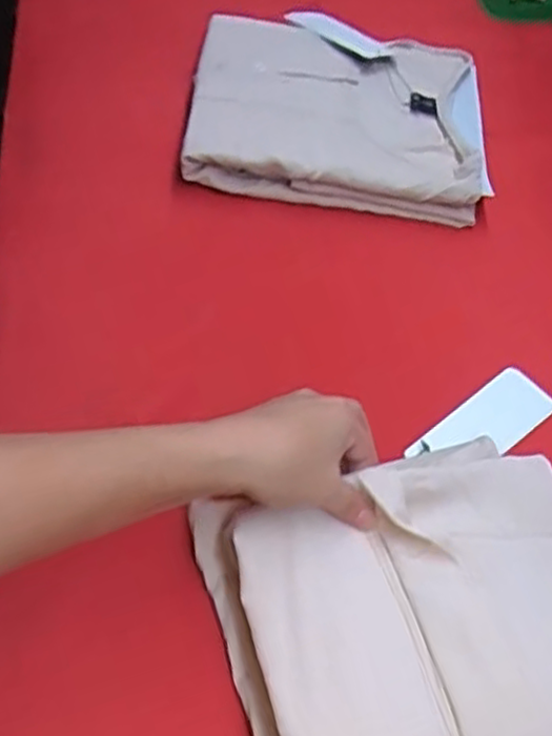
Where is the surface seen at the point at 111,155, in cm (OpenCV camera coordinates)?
(-14.4, -18.4, 70.3)

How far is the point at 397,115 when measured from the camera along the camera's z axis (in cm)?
70.2

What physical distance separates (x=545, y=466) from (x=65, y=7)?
2.151 ft

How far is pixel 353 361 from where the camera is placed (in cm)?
63.6

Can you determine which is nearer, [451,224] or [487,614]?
[487,614]

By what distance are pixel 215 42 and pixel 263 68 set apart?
0.052m

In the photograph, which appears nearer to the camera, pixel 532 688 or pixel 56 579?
pixel 532 688

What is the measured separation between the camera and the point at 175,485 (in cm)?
37.7

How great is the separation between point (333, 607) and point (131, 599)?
0.410 ft

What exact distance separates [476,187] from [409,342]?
137mm

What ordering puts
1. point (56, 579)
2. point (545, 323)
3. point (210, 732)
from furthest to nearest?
1. point (545, 323)
2. point (56, 579)
3. point (210, 732)

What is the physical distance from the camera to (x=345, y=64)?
2.374 ft

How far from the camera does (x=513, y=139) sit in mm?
732

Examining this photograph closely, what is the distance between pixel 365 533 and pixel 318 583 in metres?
0.050

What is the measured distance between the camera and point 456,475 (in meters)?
0.475

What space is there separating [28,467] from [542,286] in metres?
0.455

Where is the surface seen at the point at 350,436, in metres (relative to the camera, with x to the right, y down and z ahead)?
(0.043, 0.041, 0.437)

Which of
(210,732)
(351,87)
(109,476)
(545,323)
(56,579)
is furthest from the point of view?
(351,87)

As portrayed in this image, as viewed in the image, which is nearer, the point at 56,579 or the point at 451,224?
the point at 56,579

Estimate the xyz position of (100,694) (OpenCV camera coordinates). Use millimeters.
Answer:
(-102, 189, 423)

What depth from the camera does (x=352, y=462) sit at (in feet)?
1.525

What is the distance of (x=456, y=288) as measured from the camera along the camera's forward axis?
0.642 metres

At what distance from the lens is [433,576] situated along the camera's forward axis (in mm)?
436
